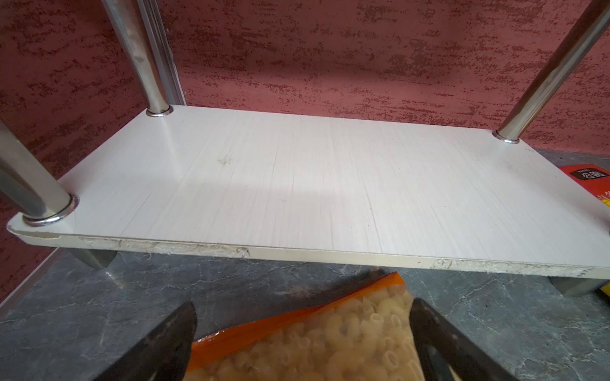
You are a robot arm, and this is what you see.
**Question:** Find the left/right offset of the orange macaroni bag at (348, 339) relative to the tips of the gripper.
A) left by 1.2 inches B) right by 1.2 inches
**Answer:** B

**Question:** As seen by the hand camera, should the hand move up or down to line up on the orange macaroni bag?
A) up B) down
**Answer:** B

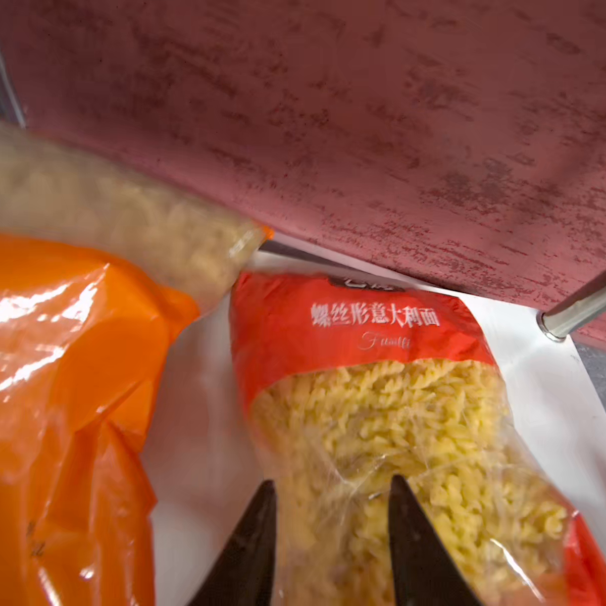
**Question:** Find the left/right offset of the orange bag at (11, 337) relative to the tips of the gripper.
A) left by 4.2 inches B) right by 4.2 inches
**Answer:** A

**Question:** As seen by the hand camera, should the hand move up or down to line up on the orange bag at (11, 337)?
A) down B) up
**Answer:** B

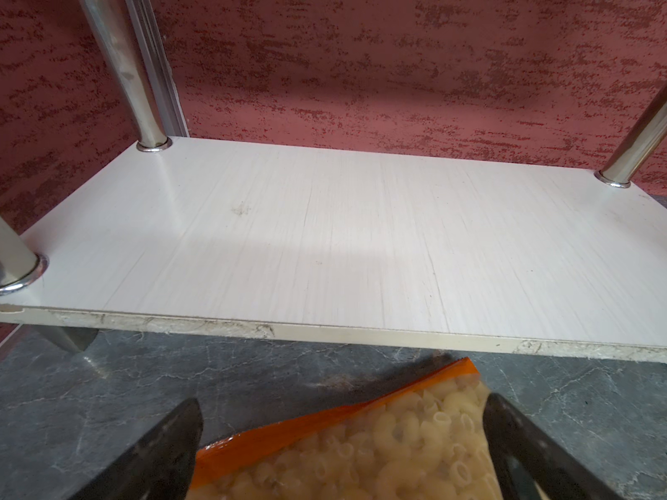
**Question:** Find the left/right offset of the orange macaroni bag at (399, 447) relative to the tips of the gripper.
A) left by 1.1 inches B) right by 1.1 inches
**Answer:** B

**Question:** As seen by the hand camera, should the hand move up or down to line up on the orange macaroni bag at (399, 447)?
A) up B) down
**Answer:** B

